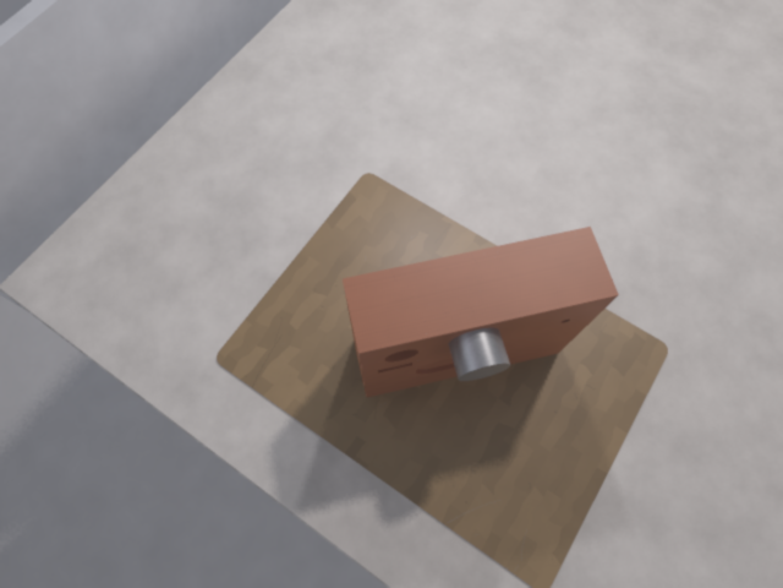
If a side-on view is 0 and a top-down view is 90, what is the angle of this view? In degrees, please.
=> 68
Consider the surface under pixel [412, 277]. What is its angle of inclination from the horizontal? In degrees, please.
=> 0
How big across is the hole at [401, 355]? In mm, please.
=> 28
